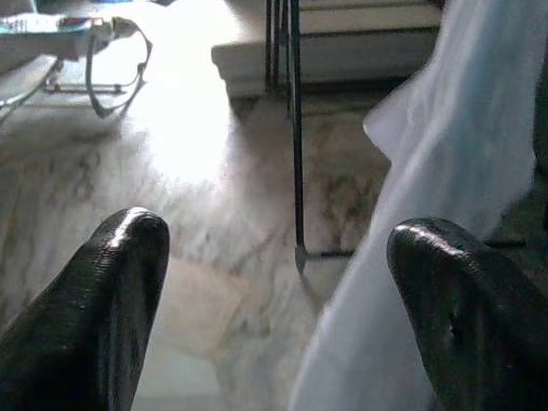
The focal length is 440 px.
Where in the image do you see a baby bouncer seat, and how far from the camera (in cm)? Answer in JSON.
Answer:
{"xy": [55, 41], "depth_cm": 128.6}

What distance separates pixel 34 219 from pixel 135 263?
120.9cm

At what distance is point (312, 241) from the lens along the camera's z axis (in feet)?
3.433

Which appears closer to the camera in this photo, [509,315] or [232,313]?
[509,315]

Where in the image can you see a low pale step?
(337, 41)

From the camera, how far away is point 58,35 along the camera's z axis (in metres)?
1.271

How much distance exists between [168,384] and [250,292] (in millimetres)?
248

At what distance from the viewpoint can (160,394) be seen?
31.11 inches

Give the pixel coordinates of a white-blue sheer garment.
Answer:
[444, 156]

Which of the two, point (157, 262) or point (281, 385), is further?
point (281, 385)

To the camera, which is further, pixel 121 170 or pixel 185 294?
pixel 121 170

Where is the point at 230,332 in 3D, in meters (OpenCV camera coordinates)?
(-0.087, 0.255, 0.876)

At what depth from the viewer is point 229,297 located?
3.065 ft

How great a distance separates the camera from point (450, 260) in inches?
3.04

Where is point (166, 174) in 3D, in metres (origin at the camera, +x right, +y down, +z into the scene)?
(-0.306, -0.087, 1.248)

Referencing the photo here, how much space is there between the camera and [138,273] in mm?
79

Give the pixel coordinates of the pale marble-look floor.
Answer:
(67, 168)

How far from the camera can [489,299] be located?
0.066m

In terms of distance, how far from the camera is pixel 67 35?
1.283 m

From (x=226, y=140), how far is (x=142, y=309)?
1314mm

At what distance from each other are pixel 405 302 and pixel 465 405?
27 millimetres
